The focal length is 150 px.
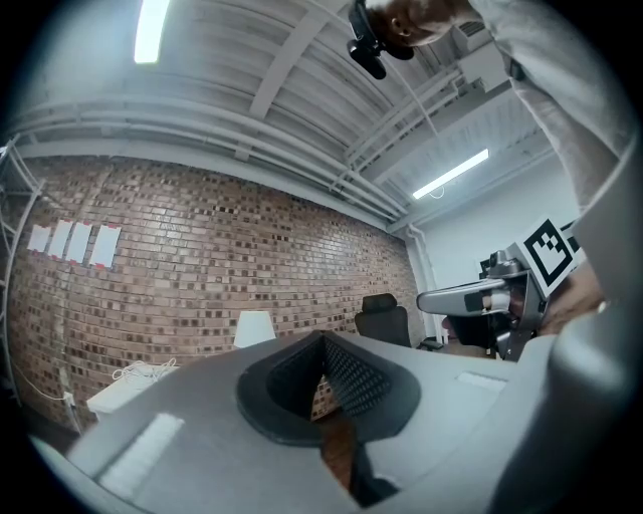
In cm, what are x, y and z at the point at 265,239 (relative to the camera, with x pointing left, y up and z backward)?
(49.9, 15.1, -131.0)

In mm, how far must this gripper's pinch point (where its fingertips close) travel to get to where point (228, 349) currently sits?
1140

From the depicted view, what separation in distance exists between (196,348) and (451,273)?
149.45 inches

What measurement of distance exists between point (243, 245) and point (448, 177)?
8.201 feet

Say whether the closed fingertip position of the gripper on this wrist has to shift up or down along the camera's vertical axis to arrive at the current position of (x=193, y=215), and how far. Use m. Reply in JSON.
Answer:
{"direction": "up", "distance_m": 0.379}

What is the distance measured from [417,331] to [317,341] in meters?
3.344

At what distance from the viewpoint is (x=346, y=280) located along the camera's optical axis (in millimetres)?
1743

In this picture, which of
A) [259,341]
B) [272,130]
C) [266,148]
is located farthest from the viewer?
[266,148]

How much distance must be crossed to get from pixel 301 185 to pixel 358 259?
1236 mm

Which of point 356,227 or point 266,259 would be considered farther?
point 356,227

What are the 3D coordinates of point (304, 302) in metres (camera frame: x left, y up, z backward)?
(0.149, -0.422, -1.332)

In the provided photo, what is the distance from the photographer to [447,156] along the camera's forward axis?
1.802 m

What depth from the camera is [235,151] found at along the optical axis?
134.8 centimetres

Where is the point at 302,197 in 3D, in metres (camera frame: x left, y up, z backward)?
(0.228, 0.730, -1.794)

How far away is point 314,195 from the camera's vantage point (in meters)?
1.937

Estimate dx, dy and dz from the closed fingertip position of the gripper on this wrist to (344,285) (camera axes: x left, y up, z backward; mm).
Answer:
(-251, -283, -1587)

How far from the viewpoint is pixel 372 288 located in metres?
1.999

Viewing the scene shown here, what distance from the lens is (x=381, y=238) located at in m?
2.677

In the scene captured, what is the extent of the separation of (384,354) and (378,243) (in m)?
2.666

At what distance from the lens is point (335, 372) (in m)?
0.084

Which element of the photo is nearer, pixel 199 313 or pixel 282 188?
pixel 199 313

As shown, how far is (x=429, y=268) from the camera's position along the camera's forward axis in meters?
2.702

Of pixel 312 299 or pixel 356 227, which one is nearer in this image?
pixel 312 299

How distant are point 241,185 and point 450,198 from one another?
312.7 cm

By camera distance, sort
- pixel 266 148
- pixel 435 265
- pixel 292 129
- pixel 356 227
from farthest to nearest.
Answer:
pixel 435 265 → pixel 356 227 → pixel 292 129 → pixel 266 148

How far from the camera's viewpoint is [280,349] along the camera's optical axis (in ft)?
0.261

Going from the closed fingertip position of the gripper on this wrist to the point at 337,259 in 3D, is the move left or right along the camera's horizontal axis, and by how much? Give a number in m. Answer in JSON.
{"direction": "right", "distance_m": 0.176}
